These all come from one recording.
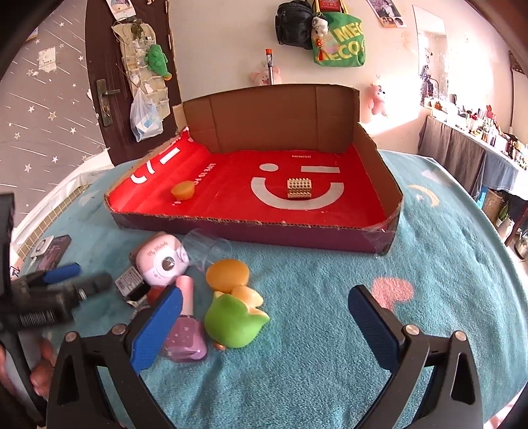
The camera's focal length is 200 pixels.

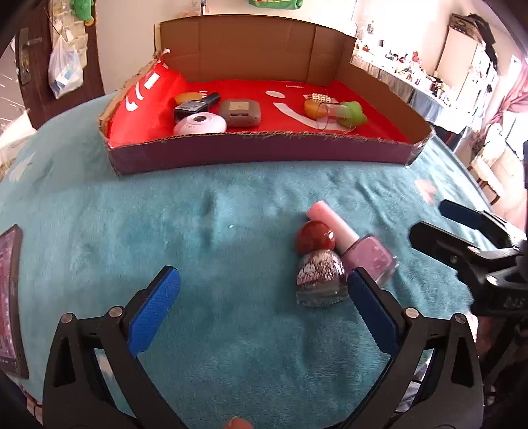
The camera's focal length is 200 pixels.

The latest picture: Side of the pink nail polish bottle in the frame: right.
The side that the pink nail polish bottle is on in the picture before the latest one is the left.
